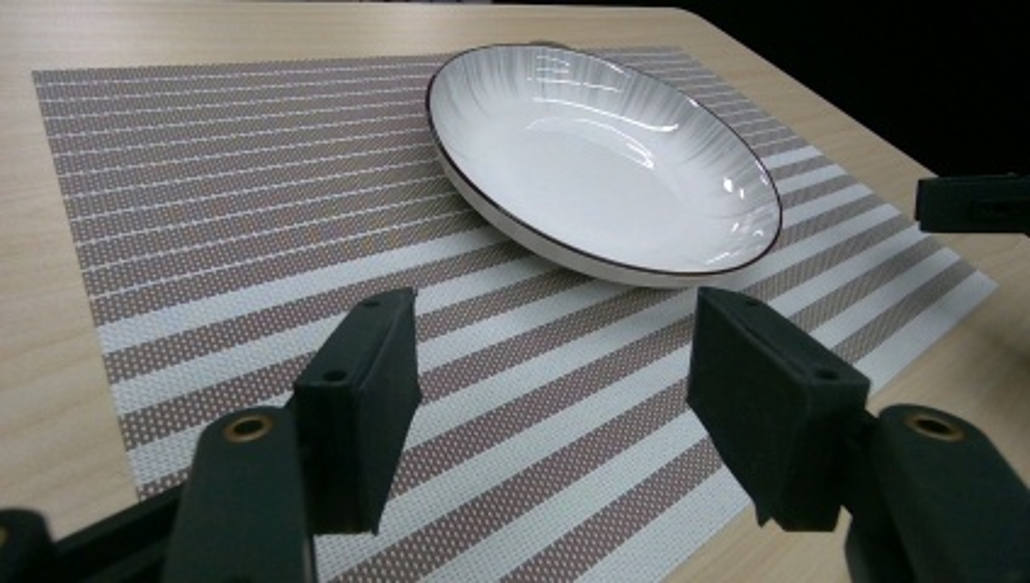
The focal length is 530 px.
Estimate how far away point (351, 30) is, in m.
0.332
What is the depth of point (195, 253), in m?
0.189
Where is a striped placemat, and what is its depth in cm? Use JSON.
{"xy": [263, 200], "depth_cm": 21.5}
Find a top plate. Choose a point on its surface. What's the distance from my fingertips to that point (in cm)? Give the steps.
Where the fingertips would meet: at (562, 321), depth ≈ 11.2 cm
Top plate: at (596, 163), depth ≈ 29.5 cm
Ahead = object depth − fingertip depth = 29.5 − 11.2 = 18.3 cm
Right of the fingertips ≈ 3.6 cm
Down from the fingertips ≈ -7.8 cm
Distance = √(ahead² + right² + down²) = √(18.3² + 3.6² + (-7.8)²) = 20.2 cm
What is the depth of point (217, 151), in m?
0.227
